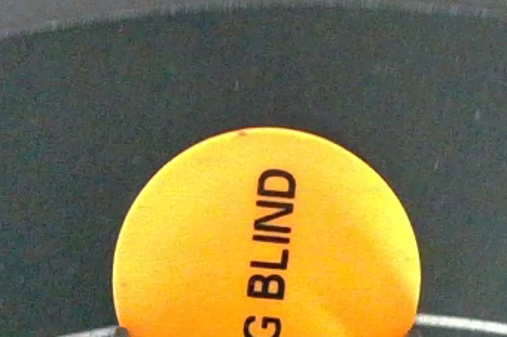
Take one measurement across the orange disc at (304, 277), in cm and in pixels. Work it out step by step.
Real size ~ 4.7 cm
Endpoints: (113, 277), (420, 277)
Size in the image = 420 - 113 = 307 px
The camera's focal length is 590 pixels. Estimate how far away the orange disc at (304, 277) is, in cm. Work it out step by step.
Distance from the camera = focal length * real size / size in the image = 590 * 4.7 / 307 = 9.0 cm
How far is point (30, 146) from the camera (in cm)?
9.1
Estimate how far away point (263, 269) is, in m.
0.09
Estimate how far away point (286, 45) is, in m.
0.09
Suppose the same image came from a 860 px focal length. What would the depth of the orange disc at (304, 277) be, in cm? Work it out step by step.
Distance from the camera = focal length * real size / size in the image = 860 * 4.7 / 307 = 13.2 cm
